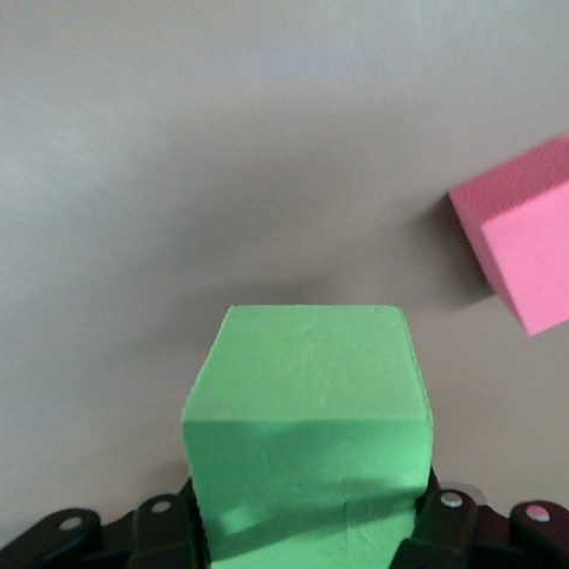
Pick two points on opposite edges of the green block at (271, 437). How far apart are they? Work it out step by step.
Real size ≈ 5.6 cm
Edges: (184, 437), (432, 437)
Size in pixels = 432 − 184 = 248 px
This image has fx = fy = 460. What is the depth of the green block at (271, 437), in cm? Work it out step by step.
Depth = focal length × real size ÷ size in pixels = 460 × 5.6 ÷ 248 = 10.4 cm
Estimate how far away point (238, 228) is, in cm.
23.9
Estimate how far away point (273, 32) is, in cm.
20.1
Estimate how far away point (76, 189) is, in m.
0.23
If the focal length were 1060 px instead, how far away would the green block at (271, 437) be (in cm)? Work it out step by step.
Depth = focal length × real size ÷ size in pixels = 1060 × 5.6 ÷ 248 = 23.9 cm
